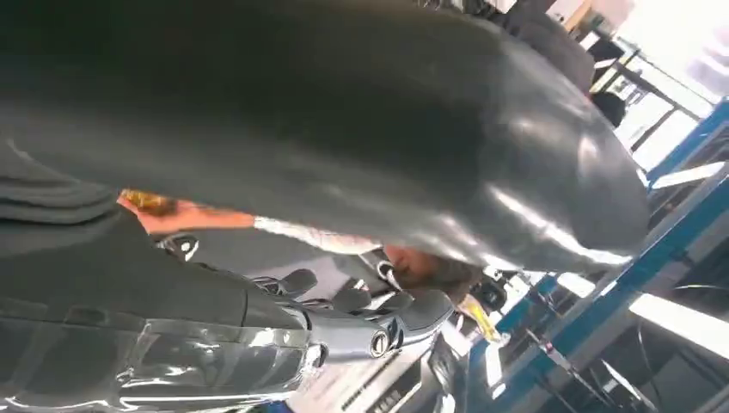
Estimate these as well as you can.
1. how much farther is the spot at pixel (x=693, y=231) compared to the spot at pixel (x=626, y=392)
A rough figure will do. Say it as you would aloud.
Eighty-three centimetres
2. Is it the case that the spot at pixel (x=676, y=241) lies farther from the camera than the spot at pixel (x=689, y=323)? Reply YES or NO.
YES
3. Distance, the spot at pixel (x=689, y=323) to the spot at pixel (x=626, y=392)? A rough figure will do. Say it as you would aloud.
Sixty-three centimetres
